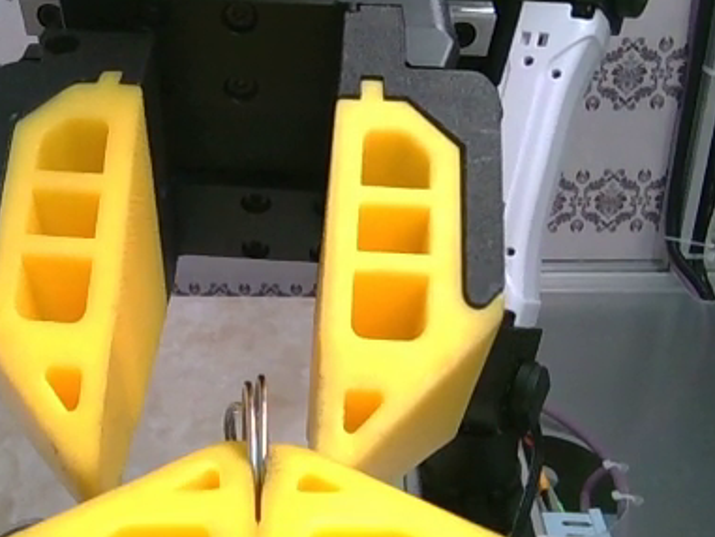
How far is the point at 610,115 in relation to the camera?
739 mm

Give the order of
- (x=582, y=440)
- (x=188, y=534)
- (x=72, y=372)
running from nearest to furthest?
(x=188, y=534), (x=72, y=372), (x=582, y=440)

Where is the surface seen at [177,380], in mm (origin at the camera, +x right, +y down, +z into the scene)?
(-160, 99, 648)

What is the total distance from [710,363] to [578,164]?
8.57 inches

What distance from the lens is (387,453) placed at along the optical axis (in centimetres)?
10.4

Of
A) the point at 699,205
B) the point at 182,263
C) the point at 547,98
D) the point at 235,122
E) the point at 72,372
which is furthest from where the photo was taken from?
the point at 182,263

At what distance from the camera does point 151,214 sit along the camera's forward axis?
0.13 meters

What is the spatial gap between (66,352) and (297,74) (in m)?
0.07

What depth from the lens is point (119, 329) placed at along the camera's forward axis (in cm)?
10.5

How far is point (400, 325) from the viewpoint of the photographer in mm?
115

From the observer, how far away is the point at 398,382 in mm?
103

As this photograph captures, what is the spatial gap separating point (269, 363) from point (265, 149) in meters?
0.53

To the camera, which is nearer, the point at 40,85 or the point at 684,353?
the point at 40,85

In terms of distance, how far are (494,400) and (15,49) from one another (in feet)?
1.91

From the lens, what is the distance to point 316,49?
13.6 cm

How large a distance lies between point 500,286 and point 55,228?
0.226ft

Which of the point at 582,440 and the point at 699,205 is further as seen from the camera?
the point at 699,205

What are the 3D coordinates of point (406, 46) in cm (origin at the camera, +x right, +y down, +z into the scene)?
(0.8, -3.8, 12.7)

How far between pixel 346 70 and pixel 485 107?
0.02m

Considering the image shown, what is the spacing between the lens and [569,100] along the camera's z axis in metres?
0.45

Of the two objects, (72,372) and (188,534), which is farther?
(72,372)

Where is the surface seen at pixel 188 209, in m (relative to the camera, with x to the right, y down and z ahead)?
(-0.037, -0.013, 0.160)

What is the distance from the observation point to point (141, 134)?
4.72 inches
